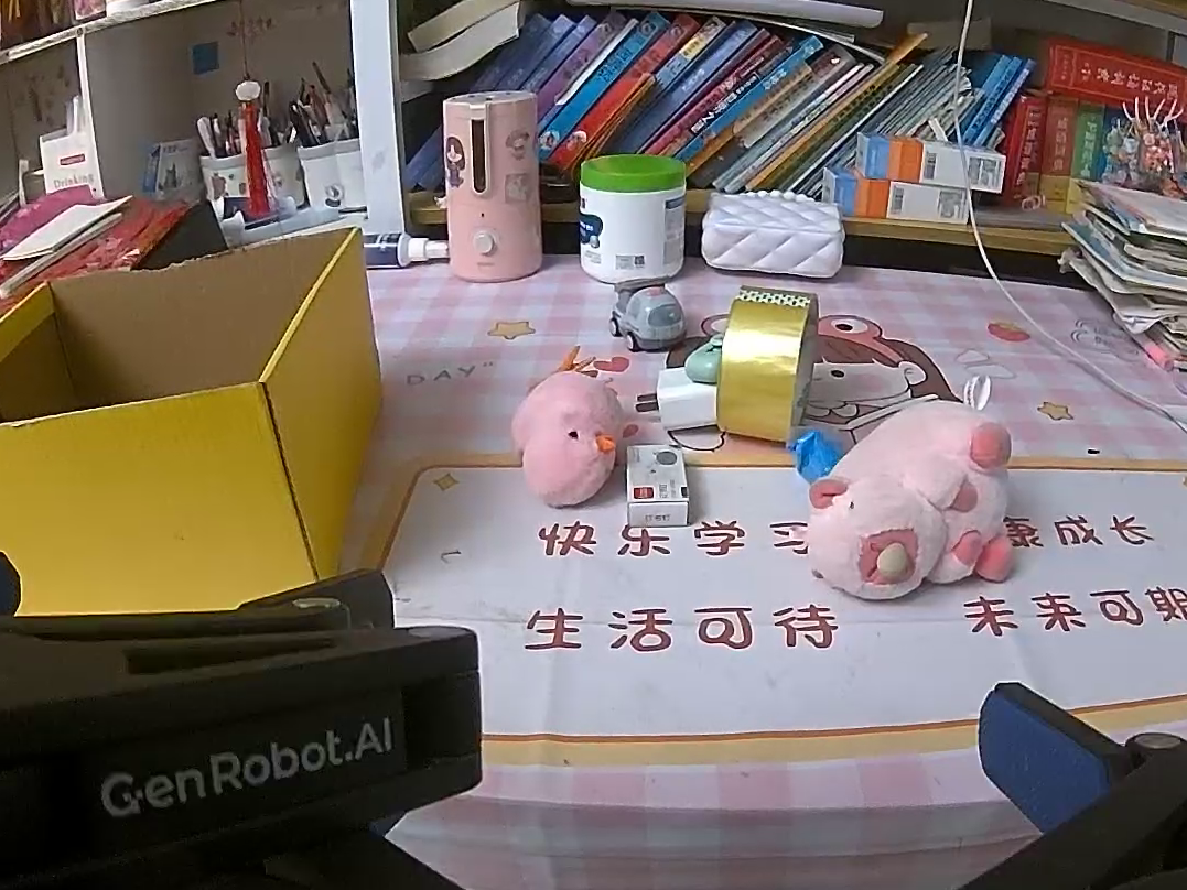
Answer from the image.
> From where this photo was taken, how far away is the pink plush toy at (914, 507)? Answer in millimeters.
350 mm.
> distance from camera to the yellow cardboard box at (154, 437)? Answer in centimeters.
28.3 cm.
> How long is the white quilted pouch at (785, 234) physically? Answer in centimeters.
12.4 cm.
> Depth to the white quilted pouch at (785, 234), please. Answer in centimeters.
69.4 cm.
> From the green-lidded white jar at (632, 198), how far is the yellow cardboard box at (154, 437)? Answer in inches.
18.1 in.
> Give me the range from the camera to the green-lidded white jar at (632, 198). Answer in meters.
0.652 m.
